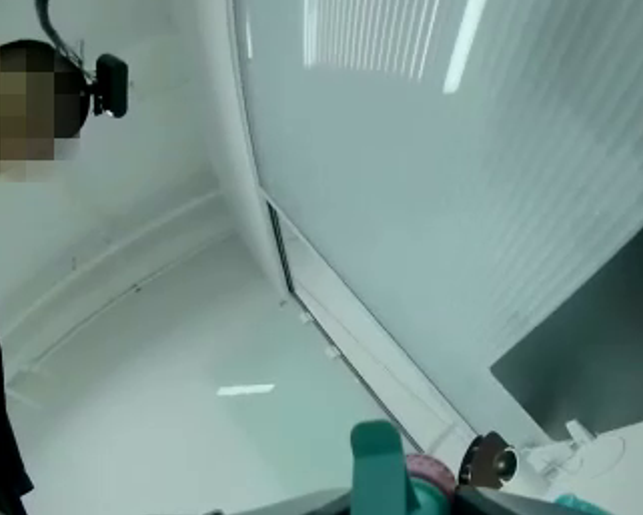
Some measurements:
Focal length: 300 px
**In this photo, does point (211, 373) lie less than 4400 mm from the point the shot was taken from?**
Yes.

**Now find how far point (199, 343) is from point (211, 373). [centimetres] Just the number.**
24.4

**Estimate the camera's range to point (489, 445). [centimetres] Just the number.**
55.1

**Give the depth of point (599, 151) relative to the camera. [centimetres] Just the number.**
28.4

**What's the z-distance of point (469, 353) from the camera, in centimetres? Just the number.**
67.9

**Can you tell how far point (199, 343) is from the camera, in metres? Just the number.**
2.057

